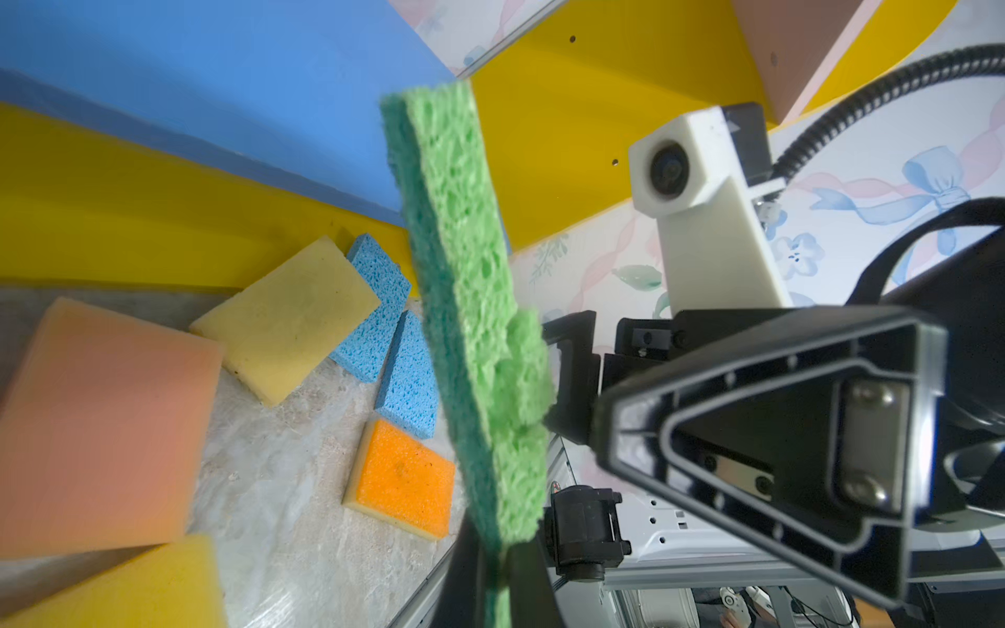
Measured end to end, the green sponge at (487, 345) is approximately 86 mm.
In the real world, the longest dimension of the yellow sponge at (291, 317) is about 116 mm.
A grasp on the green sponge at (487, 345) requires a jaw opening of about 19 mm.
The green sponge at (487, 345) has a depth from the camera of 70 mm.
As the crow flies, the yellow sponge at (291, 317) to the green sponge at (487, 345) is 241 mm.
